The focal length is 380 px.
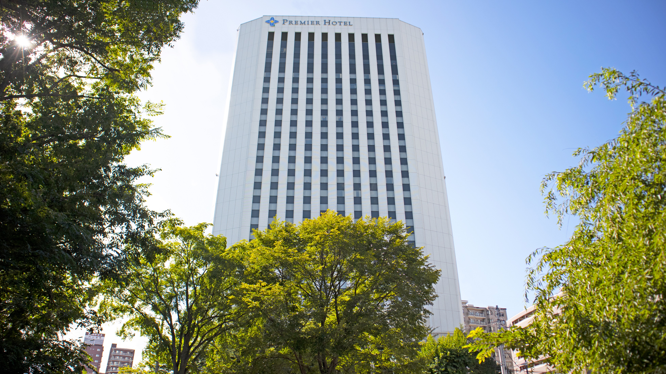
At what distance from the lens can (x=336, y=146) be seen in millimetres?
61125

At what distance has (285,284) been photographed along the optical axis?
20719 mm

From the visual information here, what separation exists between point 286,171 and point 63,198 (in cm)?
4742

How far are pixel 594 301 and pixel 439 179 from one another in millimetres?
56112

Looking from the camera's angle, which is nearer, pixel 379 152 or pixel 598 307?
pixel 598 307

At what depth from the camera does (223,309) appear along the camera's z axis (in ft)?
77.5

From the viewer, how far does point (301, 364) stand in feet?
67.2

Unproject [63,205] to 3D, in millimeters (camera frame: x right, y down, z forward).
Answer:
(-8210, 553, 11656)

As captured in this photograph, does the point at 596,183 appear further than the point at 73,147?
No

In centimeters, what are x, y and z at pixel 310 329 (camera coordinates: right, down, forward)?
(-106, 690, 1852)

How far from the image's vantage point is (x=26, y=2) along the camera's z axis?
1180 cm

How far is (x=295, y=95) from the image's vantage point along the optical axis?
213ft

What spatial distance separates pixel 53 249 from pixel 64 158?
167 inches

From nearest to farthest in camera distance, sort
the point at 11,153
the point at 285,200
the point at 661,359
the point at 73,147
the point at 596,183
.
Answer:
the point at 661,359, the point at 596,183, the point at 11,153, the point at 73,147, the point at 285,200

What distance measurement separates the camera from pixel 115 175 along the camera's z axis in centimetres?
1393

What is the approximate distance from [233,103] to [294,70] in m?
12.1

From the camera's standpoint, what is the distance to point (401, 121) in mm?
64438

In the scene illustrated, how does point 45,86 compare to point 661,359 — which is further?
point 45,86

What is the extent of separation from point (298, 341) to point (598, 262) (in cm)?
1405

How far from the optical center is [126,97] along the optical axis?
15.9 meters

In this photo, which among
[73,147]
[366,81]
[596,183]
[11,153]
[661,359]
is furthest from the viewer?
[366,81]

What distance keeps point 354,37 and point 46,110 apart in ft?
212

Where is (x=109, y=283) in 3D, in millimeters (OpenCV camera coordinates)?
(-11134, 4812, 19062)
